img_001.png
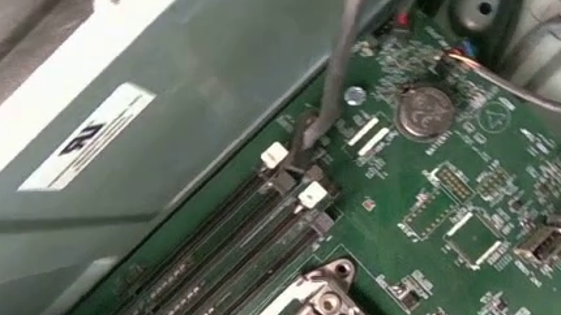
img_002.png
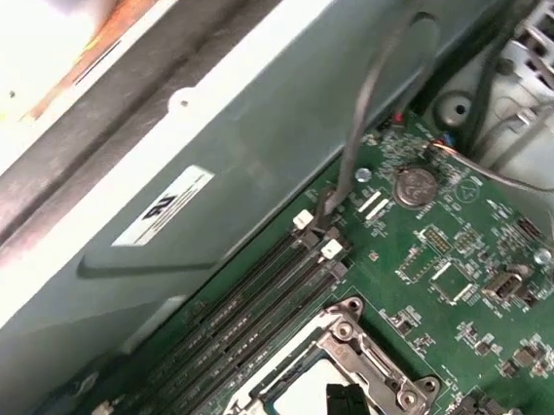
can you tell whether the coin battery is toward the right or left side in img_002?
right
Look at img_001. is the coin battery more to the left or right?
right
